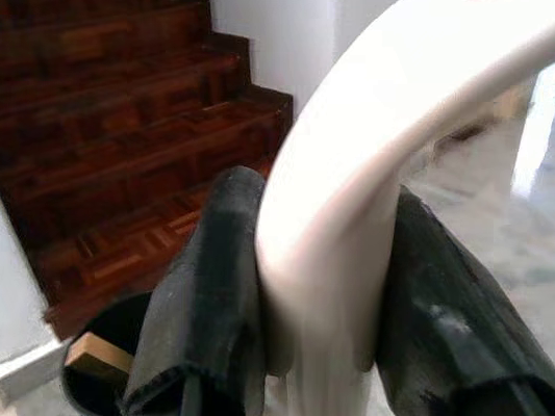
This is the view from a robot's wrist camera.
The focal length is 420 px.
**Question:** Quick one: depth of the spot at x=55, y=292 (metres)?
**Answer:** 0.934 metres.

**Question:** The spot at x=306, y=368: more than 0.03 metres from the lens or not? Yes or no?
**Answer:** Yes.

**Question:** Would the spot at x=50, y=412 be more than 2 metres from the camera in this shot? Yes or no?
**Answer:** No.

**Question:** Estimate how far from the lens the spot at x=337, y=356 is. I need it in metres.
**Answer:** 0.071 metres.

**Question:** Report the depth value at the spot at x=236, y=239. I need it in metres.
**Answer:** 0.065 metres.

